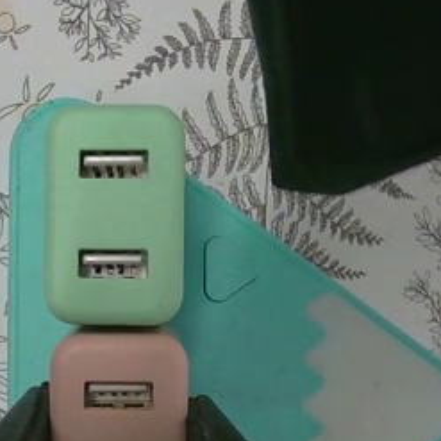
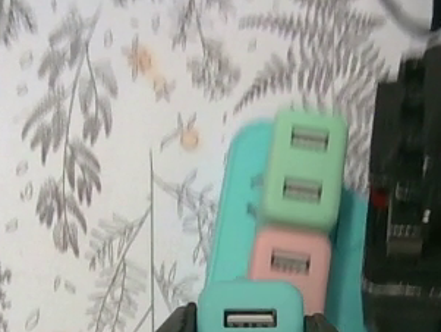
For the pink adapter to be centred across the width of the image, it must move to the left.
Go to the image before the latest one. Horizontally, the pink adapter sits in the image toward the left.
